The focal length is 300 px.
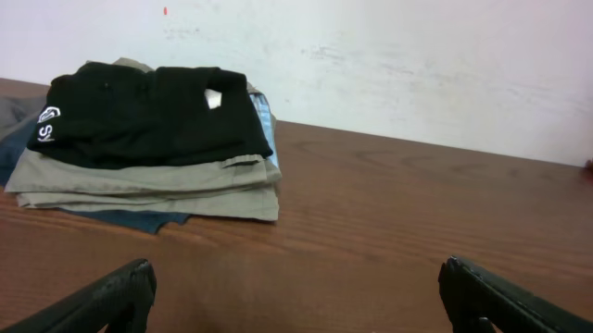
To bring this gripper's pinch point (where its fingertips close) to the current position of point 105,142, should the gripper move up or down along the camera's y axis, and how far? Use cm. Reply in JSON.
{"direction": "up", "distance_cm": 5.8}

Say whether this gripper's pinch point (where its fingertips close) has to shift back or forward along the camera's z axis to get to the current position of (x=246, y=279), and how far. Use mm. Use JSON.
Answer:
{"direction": "forward", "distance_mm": 187}

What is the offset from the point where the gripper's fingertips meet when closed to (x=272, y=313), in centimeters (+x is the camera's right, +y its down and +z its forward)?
(-2.2, 9.3, 16.4)

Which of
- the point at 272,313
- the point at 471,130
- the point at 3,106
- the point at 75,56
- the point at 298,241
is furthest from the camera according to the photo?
the point at 471,130

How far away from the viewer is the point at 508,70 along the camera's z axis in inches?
22.80

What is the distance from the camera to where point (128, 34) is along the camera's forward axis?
1.735ft

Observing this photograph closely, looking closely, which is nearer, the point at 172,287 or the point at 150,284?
the point at 150,284

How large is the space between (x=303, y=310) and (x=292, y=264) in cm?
5.2

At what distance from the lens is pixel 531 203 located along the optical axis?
20.00 inches

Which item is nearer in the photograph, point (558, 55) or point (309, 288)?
point (309, 288)

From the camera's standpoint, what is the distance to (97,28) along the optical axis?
1.712ft

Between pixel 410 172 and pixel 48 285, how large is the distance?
0.497 meters

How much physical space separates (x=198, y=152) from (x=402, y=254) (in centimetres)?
26.0

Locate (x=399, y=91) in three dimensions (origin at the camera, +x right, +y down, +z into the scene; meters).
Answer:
(0.199, -0.150, 0.593)

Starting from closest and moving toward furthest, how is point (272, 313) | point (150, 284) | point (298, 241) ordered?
point (150, 284) < point (272, 313) < point (298, 241)

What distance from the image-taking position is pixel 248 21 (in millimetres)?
523

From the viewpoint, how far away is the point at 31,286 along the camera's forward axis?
0.240 metres

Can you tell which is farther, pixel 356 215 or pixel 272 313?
pixel 356 215

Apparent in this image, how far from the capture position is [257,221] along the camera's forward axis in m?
0.352

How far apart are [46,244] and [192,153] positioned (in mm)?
155

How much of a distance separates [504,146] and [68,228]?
2.588ft

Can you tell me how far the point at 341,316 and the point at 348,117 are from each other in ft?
1.409

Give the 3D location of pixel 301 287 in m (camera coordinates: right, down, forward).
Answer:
(0.002, 0.115, 0.286)

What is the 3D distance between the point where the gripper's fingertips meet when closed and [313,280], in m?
0.215

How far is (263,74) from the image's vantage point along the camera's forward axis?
0.570 m

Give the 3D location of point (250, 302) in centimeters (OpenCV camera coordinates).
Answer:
(-4.2, 11.9, 26.3)

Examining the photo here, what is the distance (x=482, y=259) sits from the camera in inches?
14.44
